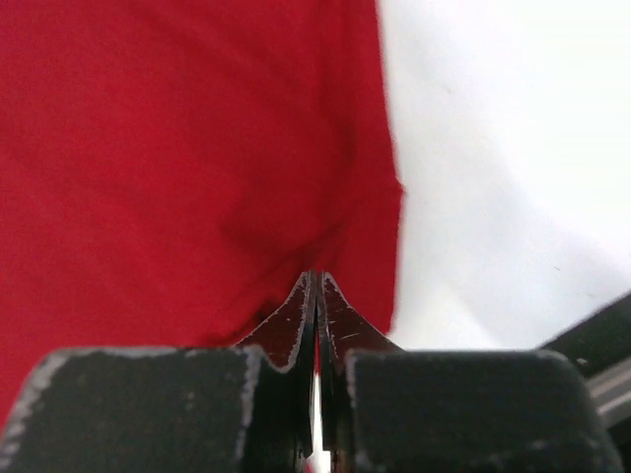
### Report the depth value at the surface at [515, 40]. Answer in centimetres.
16.2 centimetres

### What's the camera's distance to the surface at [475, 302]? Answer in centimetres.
18.9 centimetres

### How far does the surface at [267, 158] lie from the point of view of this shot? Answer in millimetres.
193 millimetres

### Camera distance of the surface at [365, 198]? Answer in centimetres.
18.0 centimetres

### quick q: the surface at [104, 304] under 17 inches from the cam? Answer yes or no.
yes

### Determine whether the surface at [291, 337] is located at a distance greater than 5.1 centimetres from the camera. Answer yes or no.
yes

